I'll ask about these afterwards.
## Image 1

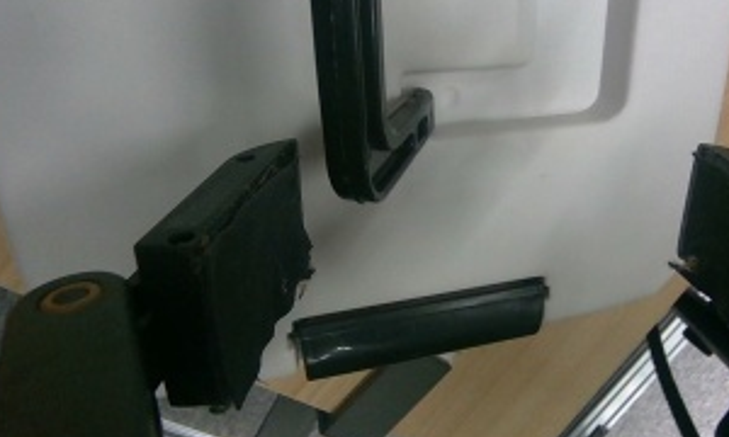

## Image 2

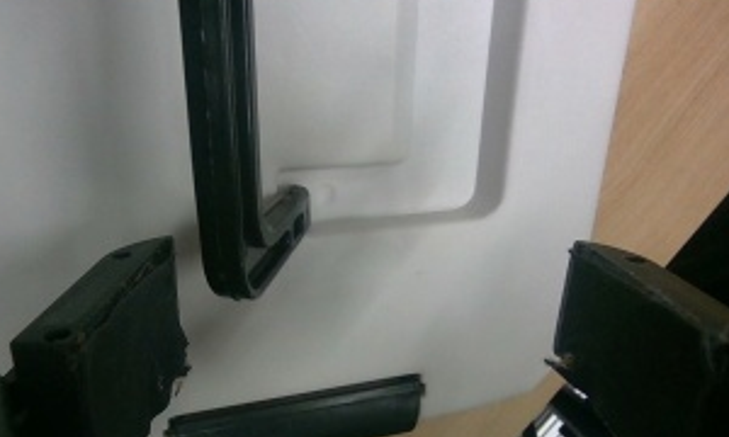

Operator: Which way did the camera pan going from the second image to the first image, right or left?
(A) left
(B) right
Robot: (A)
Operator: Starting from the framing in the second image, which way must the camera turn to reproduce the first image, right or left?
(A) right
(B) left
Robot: (B)
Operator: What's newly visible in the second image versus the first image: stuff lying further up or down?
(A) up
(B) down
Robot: (A)
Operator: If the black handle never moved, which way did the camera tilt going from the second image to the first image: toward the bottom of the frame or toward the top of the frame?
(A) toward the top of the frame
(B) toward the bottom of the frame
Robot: (B)
